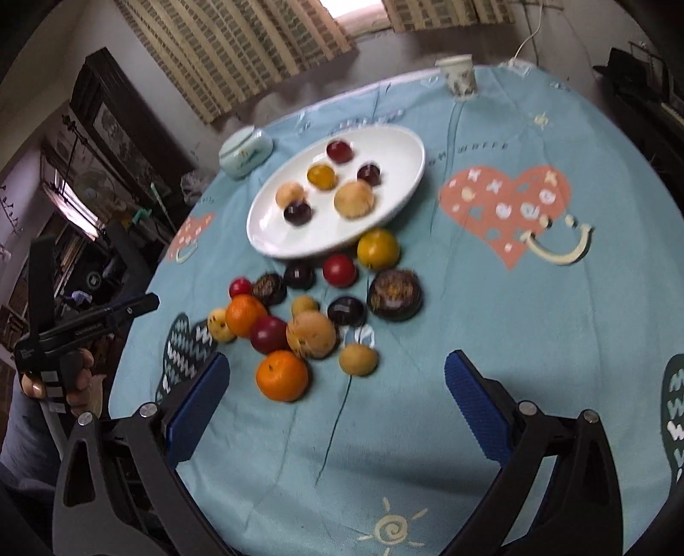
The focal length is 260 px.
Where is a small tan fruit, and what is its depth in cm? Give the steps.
Location: (359, 359)
Edge pixels: (340, 352), (375, 368)
Apparent span = √((375 - 340)² + (368 - 352)²) = 38 px
Real span ≈ 2.9 cm
Distance from the camera = focal length · real span / apparent span = 260 · 2.9 / 38 = 19.8 cm
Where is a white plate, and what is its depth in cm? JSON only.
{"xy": [393, 147], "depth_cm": 32.4}
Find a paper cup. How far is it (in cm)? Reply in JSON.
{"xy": [457, 68], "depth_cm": 30.5}
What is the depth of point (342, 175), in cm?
35.4
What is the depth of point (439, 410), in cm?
15.7
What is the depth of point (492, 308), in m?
0.18
